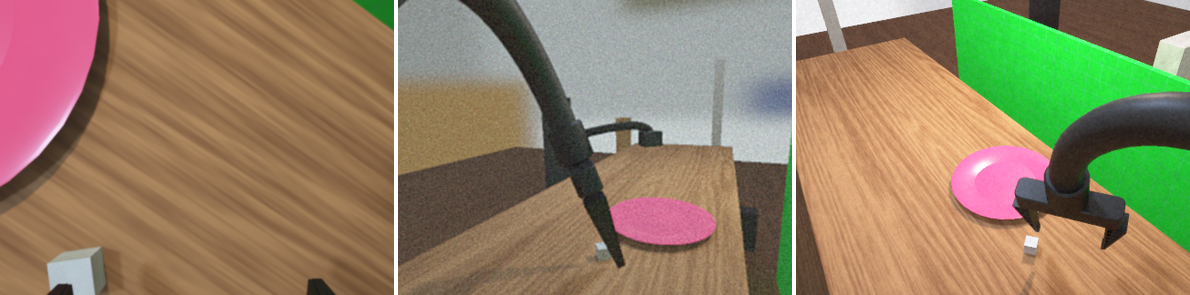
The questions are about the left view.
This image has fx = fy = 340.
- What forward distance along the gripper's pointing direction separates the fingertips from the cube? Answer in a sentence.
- I'd say 1.2 inches.
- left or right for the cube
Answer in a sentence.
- I'm going with left.
